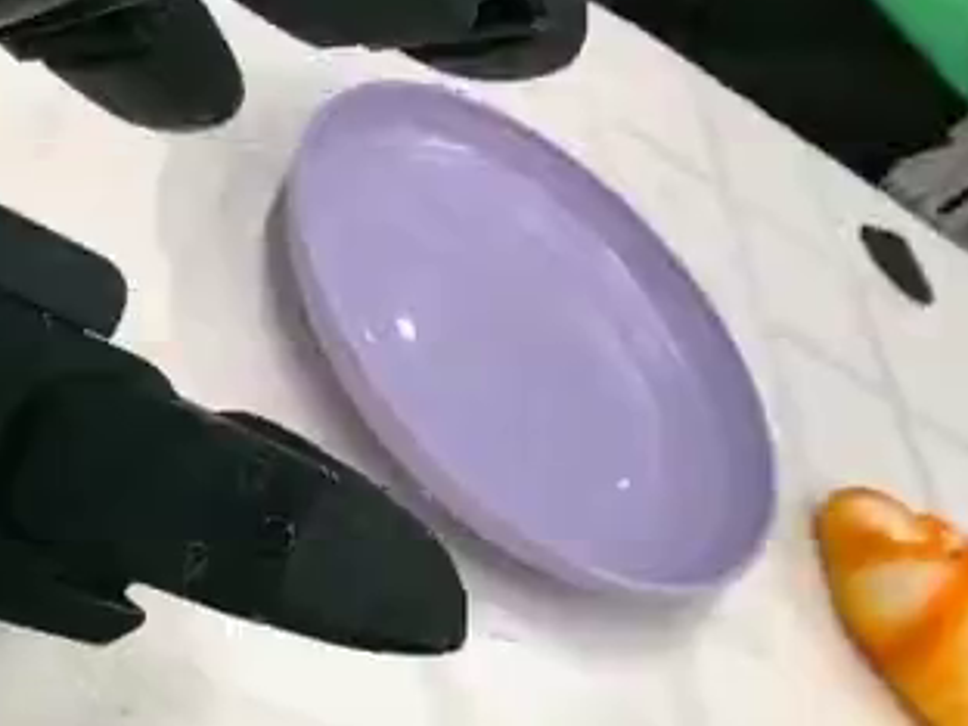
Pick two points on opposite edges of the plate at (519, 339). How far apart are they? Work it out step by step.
Real size ≈ 19.3 cm
Edges: (323, 104), (722, 583)
Size in pixels = sqrt((722 - 323)^2 + (583 - 104)^2) = 623 px
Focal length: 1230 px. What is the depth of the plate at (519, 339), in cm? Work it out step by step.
Distance = focal length * real size / size in pixels = 1230 * 19.3 / 623 = 38.1 cm
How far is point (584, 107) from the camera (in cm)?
58.4
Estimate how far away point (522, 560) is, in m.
0.34
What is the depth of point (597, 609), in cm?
35.1
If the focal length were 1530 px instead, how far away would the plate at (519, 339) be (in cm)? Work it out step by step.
Distance = focal length * real size / size in pixels = 1530 * 19.3 / 623 = 47.4 cm
